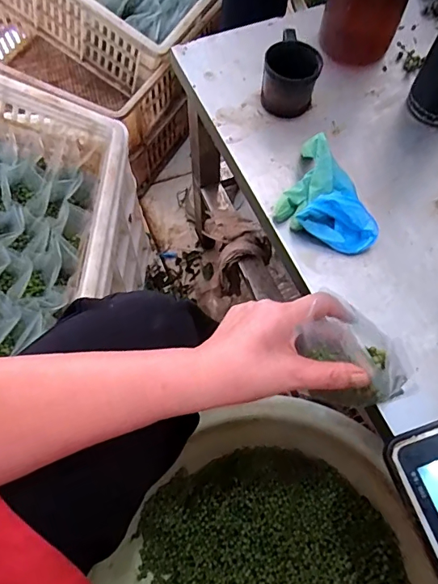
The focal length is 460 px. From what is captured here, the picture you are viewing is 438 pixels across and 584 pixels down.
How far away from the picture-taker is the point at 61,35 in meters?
0.93

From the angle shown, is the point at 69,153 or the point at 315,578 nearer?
the point at 315,578

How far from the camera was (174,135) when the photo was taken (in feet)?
3.47

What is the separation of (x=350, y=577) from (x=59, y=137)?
0.69 m

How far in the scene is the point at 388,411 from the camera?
0.39 m

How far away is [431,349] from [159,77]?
2.344 feet

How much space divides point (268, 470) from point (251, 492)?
0.113ft

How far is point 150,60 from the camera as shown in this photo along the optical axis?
0.86 meters

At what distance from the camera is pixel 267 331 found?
0.33 meters

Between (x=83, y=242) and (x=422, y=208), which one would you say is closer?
(x=422, y=208)

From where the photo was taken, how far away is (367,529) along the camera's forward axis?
20.34 inches

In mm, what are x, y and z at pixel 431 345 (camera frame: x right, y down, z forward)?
(193, 49, 419)

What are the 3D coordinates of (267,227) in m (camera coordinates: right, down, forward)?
(0.052, -0.069, 0.493)

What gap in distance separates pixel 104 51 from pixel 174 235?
1.263 feet

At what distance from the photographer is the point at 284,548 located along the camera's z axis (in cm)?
51.9

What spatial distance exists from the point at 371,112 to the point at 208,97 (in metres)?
0.20

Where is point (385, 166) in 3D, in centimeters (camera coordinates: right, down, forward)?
(18.8, -14.2, 52.1)

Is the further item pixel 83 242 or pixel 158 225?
pixel 158 225

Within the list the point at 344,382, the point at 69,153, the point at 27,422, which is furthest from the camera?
the point at 69,153

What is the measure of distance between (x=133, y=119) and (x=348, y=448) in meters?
0.67

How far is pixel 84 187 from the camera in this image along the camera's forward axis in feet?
2.32

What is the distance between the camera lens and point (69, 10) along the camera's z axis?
86.8 cm

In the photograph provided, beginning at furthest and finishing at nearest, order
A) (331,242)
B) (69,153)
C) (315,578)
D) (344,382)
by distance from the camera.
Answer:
(69,153) → (315,578) → (331,242) → (344,382)
